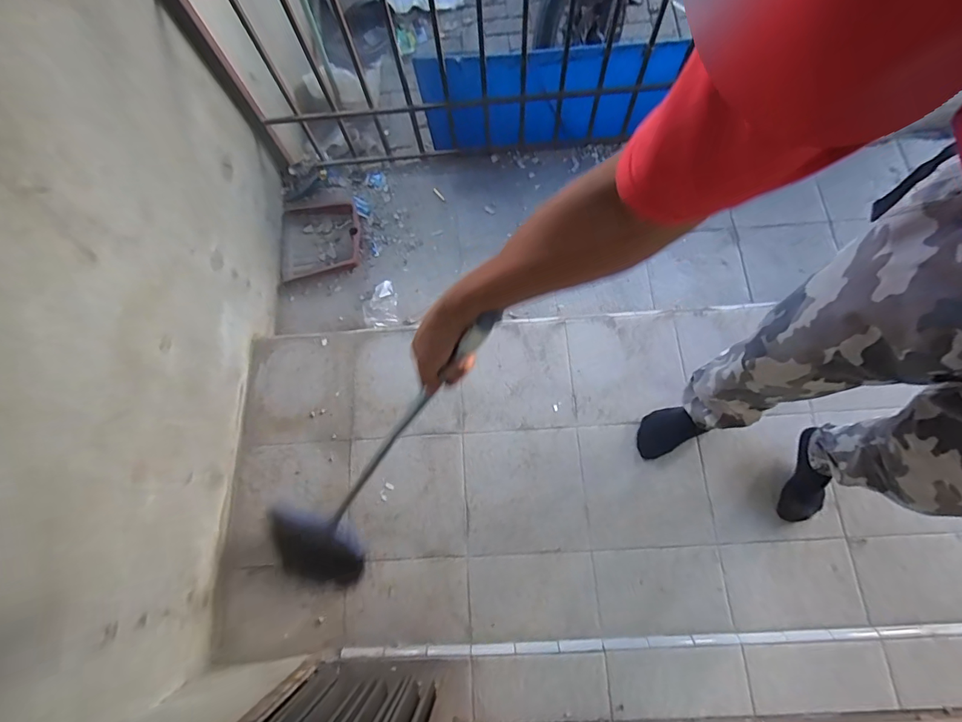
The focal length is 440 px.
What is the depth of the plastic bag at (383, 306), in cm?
139.3
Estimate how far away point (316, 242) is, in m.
1.429
